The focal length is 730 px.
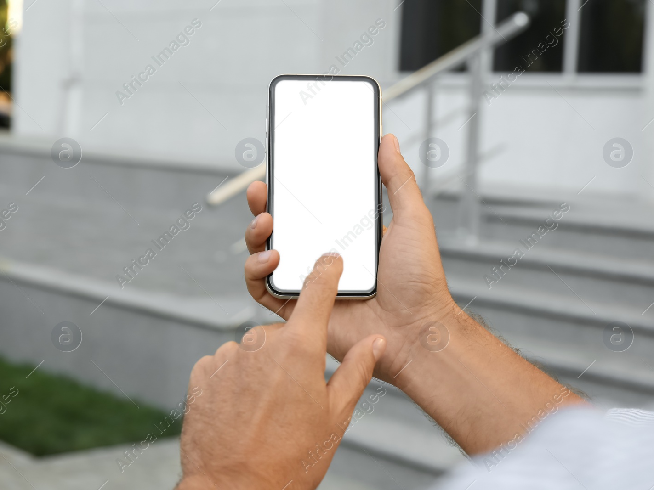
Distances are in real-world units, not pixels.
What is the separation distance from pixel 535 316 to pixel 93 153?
21.0 feet

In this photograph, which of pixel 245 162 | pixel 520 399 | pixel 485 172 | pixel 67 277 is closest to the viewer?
pixel 520 399

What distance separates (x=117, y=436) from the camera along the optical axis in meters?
3.91

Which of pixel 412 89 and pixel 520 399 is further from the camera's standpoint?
pixel 412 89

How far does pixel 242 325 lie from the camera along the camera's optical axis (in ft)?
12.9

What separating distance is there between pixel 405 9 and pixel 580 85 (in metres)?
1.88

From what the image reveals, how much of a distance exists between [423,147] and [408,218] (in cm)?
377

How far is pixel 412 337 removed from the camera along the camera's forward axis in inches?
55.0

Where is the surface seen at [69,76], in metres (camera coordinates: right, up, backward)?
(-3.54, 2.32, -10.13)

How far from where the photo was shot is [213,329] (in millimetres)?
3985

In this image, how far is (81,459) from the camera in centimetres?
361

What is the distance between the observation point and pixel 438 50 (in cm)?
698

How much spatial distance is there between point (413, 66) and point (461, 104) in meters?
0.66

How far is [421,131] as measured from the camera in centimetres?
682

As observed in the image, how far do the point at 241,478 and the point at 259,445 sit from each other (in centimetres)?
4

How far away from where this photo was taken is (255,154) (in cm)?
799

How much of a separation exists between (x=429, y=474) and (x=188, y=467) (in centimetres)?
245

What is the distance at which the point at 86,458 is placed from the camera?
11.9 ft

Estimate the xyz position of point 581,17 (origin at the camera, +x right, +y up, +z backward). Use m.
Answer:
(2.14, 1.91, -6.10)

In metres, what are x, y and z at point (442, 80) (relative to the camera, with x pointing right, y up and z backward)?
(1.11, 1.58, -7.01)

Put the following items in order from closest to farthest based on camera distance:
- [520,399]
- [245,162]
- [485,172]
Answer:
[520,399] < [485,172] < [245,162]

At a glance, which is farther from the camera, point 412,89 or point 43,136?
point 43,136

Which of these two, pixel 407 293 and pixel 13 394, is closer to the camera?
pixel 407 293
